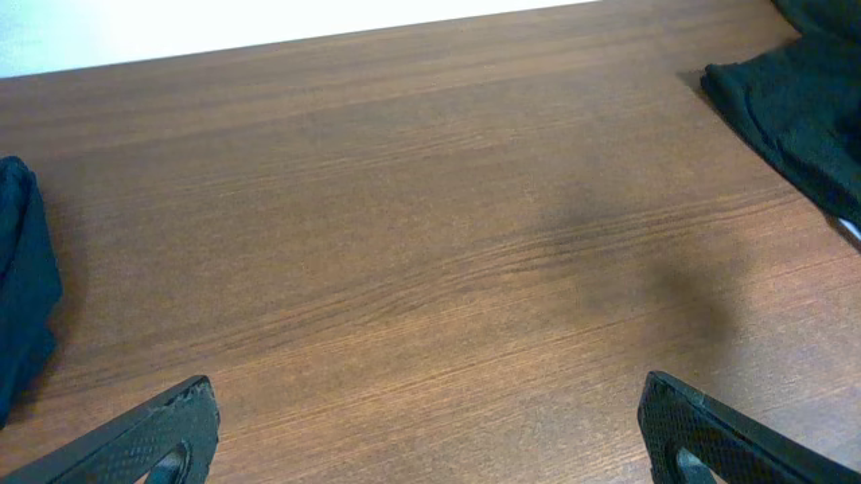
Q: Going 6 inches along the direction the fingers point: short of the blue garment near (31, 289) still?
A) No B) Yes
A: B
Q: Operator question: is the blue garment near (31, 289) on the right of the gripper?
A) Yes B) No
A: B
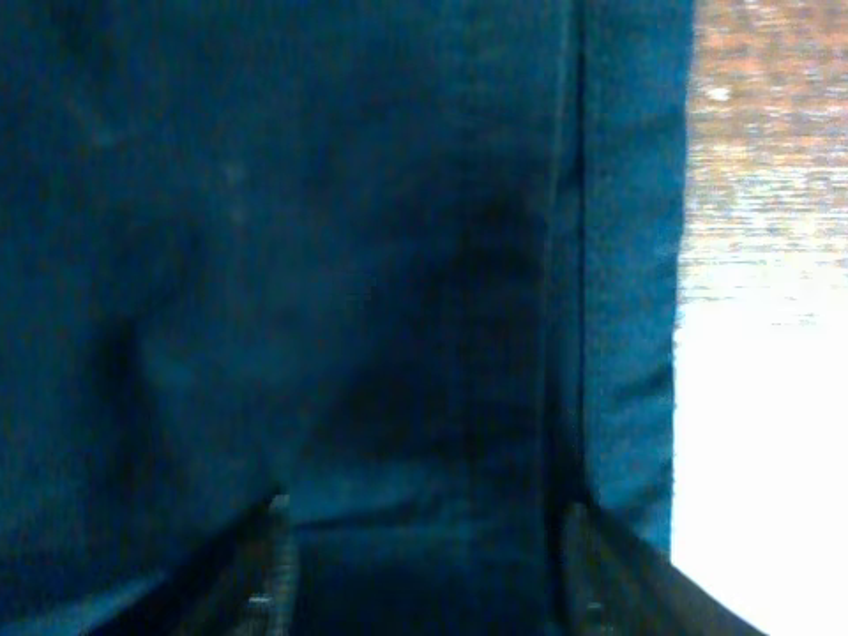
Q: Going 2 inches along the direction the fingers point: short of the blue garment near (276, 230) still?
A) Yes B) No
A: B
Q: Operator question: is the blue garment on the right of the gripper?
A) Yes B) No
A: B
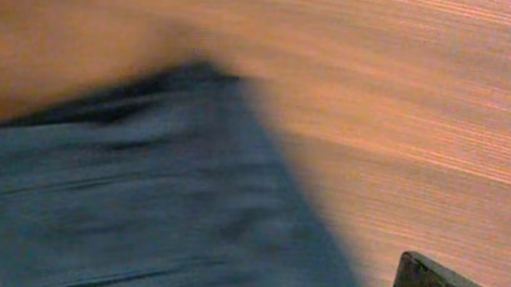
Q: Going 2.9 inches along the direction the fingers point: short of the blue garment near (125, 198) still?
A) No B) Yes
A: B
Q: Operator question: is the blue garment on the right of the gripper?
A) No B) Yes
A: A
